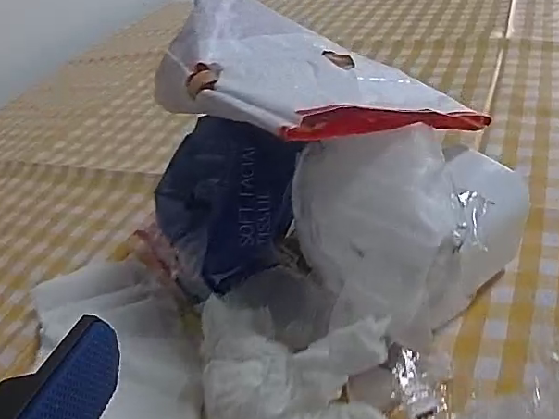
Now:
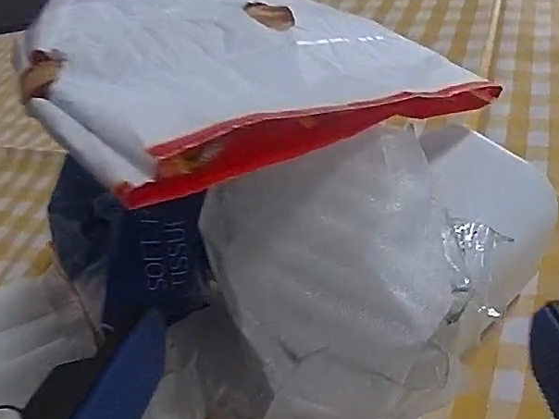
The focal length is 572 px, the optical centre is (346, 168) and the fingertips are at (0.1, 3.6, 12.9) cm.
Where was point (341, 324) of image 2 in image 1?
[388, 233]
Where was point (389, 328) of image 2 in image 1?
[418, 236]
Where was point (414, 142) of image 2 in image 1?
[434, 139]
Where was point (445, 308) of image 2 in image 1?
[452, 233]
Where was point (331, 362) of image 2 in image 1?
[382, 257]
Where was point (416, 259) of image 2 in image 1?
[434, 199]
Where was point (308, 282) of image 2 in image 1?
[367, 212]
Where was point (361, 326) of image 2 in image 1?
[401, 235]
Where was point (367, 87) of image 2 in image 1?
[404, 106]
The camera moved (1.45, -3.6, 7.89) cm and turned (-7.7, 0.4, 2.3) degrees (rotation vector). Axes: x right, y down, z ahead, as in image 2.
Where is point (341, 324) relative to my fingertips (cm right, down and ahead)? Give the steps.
In image 1: (388, 233)
Lens distortion: small
Without the rotation = (388, 233) rotated by (7.7, -0.4, -2.3) degrees = (385, 154)
Disparity in y = 154 - 324 = -170 px
Pixels from centre = 154 - 168 = -14 px
Depth = (focal length · move down - pixels from centre · move ahead) / disparity = (572 · (-3.6) - (-14) · 7.89) / (-170) = (-2059.2 - (-110.46)) / (-170) = -1948.74 / (-170) = 11.5 cm
Right of the camera = (x - centre x) · depth / focal length = (341 - 346) · 11.5 / 572 = -0.1 cm
Down from the camera = (y - centre y) · depth / focal length = (324 - 168) · 11.5 / 572 = 3.1 cm
From the fingertips = (right, down, depth) - fingertips = (-0.1, 3.1, 11.5) - (0.1, 3.6, 12.9) = (-0.2, -0.5, -1.4) cm
Between the fingers? yes
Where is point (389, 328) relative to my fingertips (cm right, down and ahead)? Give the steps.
In image 1: (418, 236)
Lens distortion: small
Without the rotation = (418, 236) rotated by (7.7, -0.4, -2.3) degrees = (415, 156)
Disparity in y = 156 - 328 = -172 px
Pixels from centre = 156 - 168 = -12 px
Depth = (focal length · move down - pixels from centre · move ahead) / disparity = (572 · (-3.6) - (-12) · 7.89) / (-172) = (-2059.2 - (-94.68)) / (-172) = -1964.52 / (-172) = 11.4 cm
Right of the camera = (x - centre x) · depth / focal length = (389 - 346) · 11.4 / 572 = 0.9 cm
Down from the camera = (y - centre y) · depth / focal length = (328 - 168) · 11.4 / 572 = 3.2 cm
From the fingertips = (right, down, depth) - fingertips = (0.9, 3.2, 11.4) - (0.1, 3.6, 12.9) = (0.8, -0.4, -1.5) cm
Between the fingers? yes
